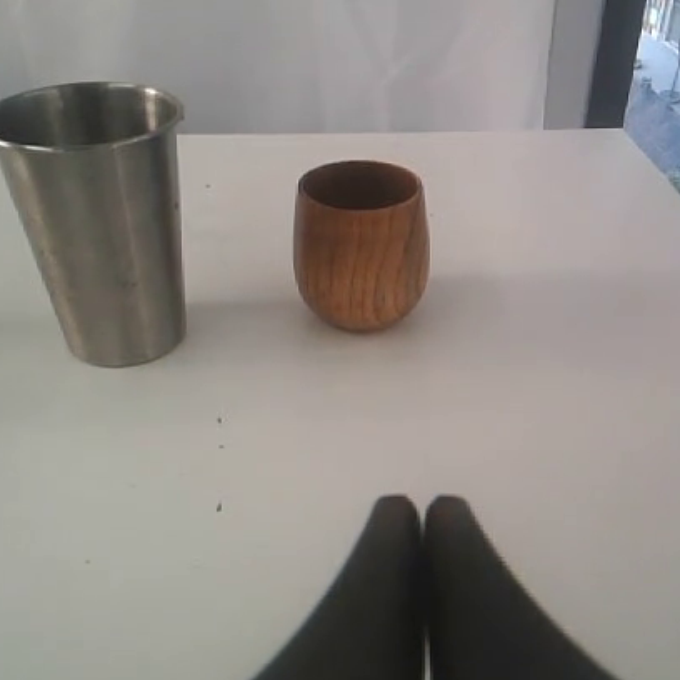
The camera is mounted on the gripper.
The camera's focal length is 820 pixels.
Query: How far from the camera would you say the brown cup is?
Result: 0.433 metres
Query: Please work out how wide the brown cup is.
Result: 0.076 metres
